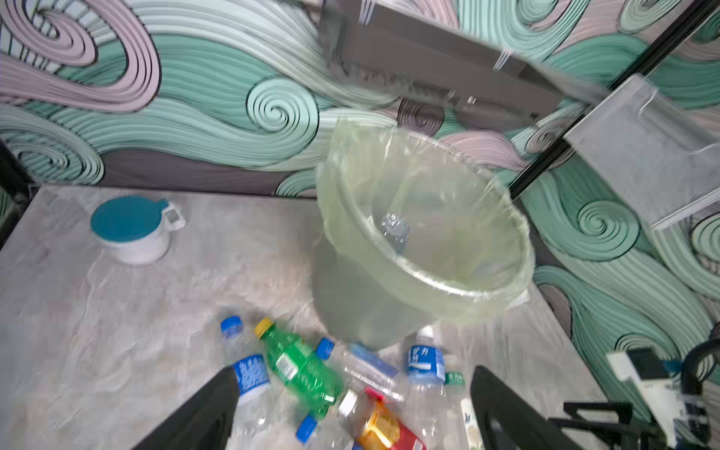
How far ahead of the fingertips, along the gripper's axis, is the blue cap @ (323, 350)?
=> 22.3 centimeters along the approach axis.
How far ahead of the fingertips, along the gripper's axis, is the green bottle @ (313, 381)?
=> 17.5 centimeters along the approach axis.
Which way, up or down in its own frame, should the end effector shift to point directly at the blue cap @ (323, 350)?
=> Move down.
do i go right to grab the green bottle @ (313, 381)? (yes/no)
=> no
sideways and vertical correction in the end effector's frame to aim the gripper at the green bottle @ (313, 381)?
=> You'd move 5.7 centimeters left and 25.8 centimeters down.
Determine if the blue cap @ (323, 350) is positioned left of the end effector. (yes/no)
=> yes
